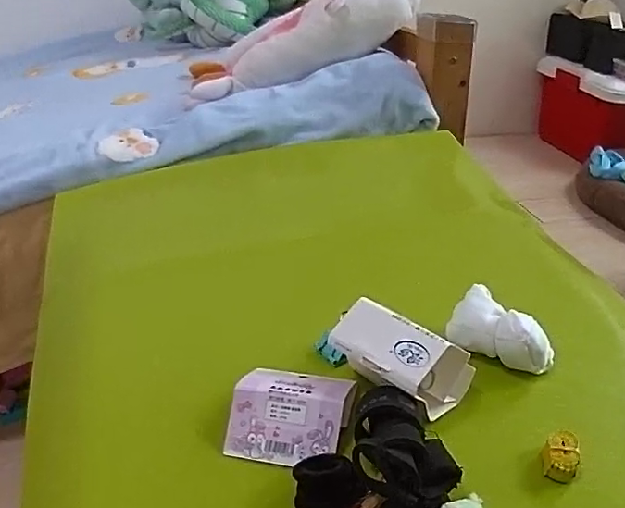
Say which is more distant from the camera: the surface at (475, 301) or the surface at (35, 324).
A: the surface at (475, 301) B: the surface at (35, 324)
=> B
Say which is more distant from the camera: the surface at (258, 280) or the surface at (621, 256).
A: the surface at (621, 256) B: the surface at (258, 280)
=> A
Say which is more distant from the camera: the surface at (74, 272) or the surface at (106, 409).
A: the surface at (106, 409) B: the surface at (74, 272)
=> B
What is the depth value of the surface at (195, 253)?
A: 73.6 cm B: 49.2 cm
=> B
